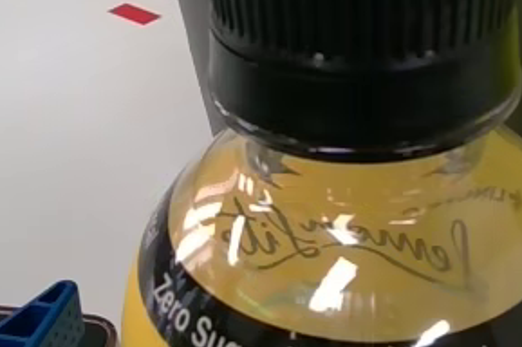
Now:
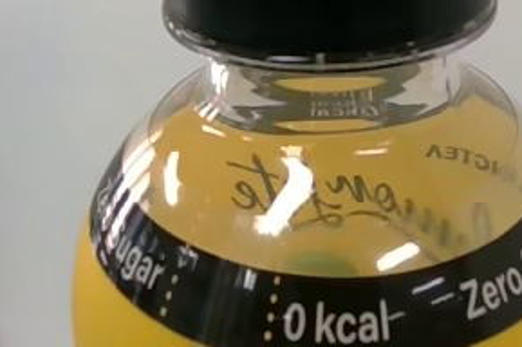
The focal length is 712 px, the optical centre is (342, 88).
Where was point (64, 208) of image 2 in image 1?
out of view
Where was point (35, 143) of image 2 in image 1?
out of view
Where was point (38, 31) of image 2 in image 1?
out of view
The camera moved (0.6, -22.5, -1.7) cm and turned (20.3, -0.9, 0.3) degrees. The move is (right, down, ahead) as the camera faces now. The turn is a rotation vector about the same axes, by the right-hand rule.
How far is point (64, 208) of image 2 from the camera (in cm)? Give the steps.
In image 1: out of view, so can't triangulate
Estimated depth: about 62.0 cm
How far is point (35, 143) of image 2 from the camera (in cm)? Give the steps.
In image 1: out of view, so can't triangulate
Estimated depth: about 62.7 cm
